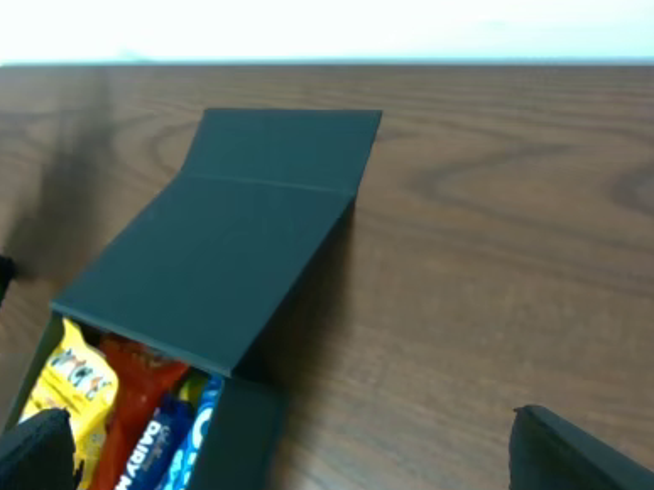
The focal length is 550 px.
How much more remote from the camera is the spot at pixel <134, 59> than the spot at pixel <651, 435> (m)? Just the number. 0.377
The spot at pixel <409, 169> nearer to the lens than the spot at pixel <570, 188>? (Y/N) N.
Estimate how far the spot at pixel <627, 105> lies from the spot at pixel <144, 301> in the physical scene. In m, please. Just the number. 0.369
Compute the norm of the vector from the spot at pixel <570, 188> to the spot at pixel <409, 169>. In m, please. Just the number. 0.115
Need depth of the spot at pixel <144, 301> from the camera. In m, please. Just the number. 0.415
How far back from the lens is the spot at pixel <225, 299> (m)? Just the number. 0.394
